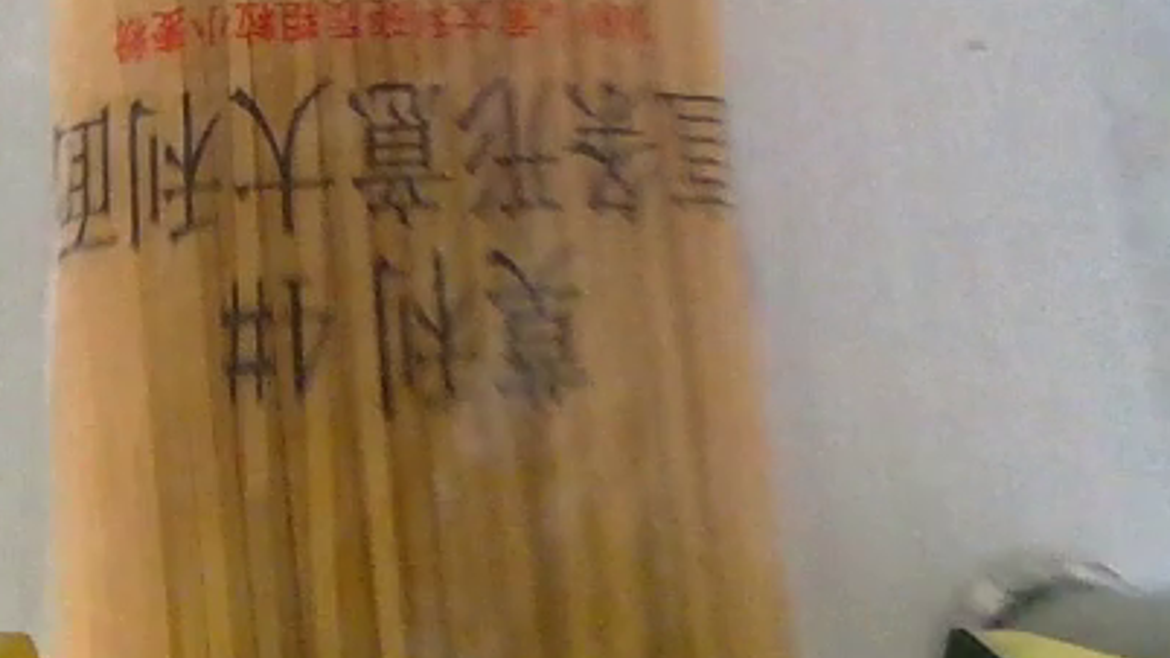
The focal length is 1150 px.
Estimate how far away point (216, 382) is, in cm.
10.7
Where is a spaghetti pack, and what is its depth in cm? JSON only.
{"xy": [406, 231], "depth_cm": 11.0}
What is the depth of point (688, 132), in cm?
11.5
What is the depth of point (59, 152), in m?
0.115
